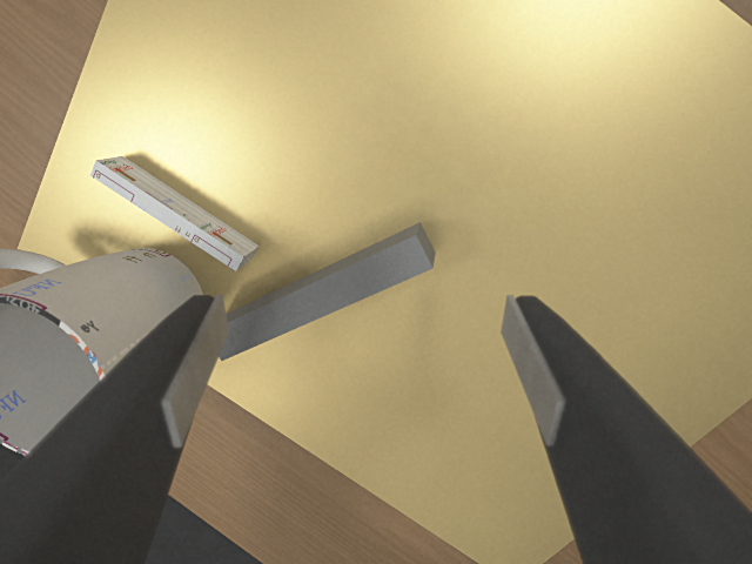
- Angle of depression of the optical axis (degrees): 68
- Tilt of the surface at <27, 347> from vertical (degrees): 4
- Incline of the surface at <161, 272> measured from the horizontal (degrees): 83
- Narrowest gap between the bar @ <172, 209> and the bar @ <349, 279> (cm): 2.1
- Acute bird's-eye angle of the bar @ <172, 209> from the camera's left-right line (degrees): 33
